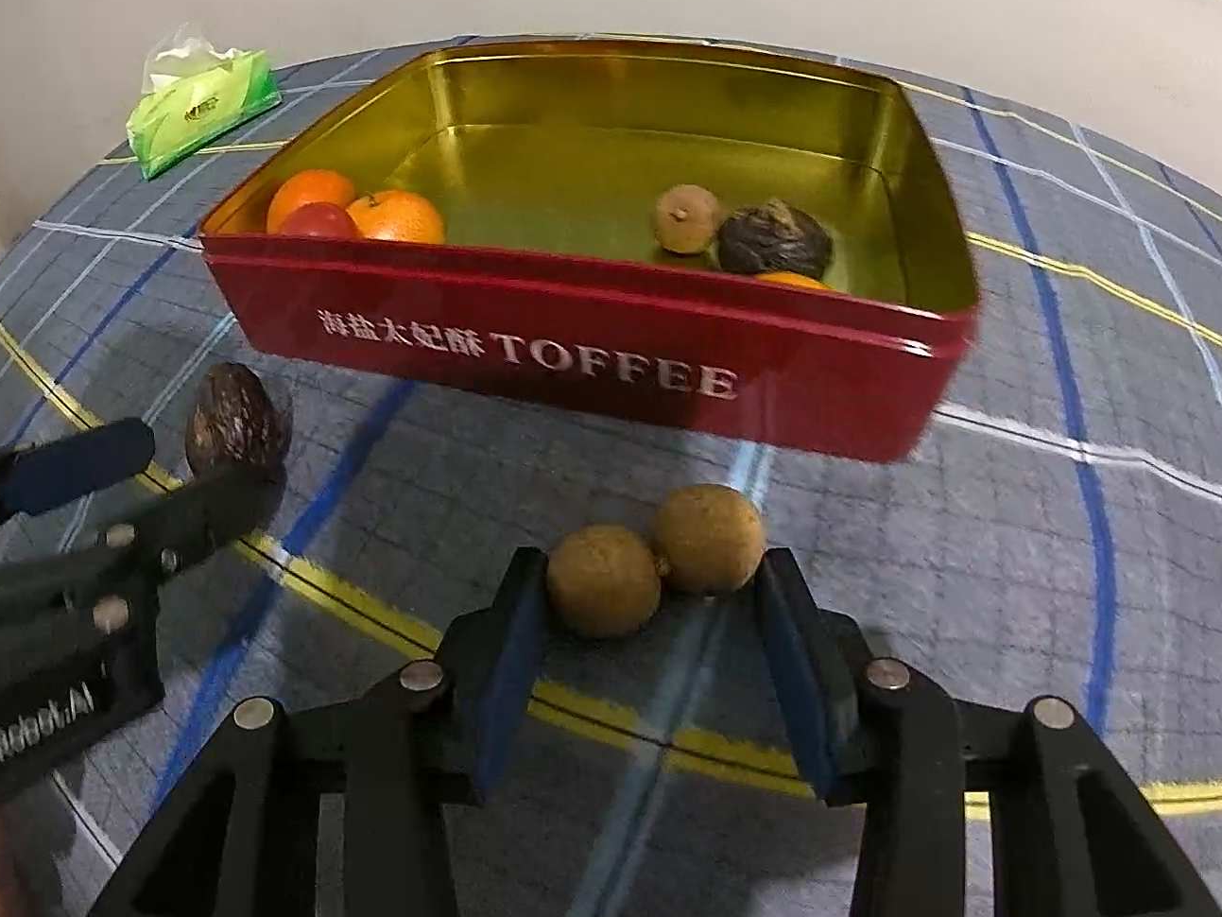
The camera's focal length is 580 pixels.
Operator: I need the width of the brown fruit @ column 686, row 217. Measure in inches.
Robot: 0.9 in
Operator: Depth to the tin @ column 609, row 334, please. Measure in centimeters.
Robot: 13.4 cm
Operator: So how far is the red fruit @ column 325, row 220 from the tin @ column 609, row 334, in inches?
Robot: 3.8 in
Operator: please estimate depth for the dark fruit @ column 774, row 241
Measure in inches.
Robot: 6.7 in
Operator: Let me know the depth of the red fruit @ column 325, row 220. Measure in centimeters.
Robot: 14.7 cm
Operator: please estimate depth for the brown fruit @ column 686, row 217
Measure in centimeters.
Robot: 18.5 cm
